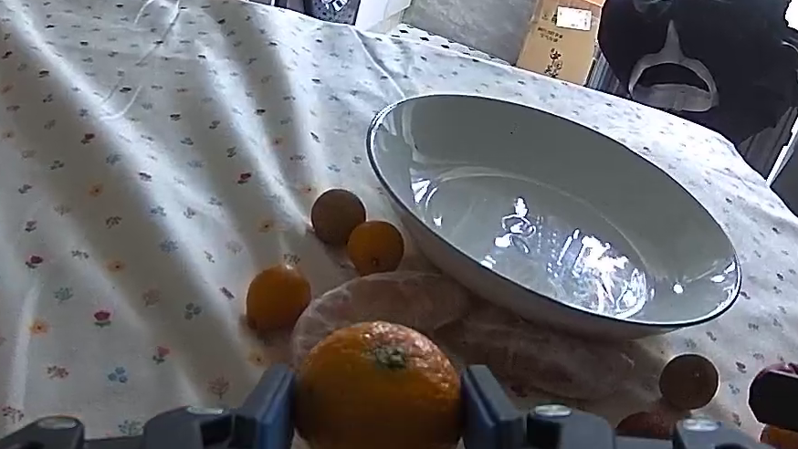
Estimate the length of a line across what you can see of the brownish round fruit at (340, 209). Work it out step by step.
Physical span ≈ 2.6 cm
Edge pixels: (317, 238), (354, 194)
Span in the image = √((354 - 317)² + (238 - 194)²) = 57 px
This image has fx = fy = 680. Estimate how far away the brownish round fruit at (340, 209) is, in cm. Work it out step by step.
Distance = focal length · physical span / span in the image = 680 · 2.6 / 57 = 31.0 cm
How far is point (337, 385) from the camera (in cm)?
12.7
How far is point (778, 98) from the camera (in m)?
1.12
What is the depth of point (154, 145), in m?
0.36
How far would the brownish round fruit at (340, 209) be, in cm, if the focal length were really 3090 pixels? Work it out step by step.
Distance = focal length · physical span / span in the image = 3090 · 2.6 / 57 = 140.9 cm
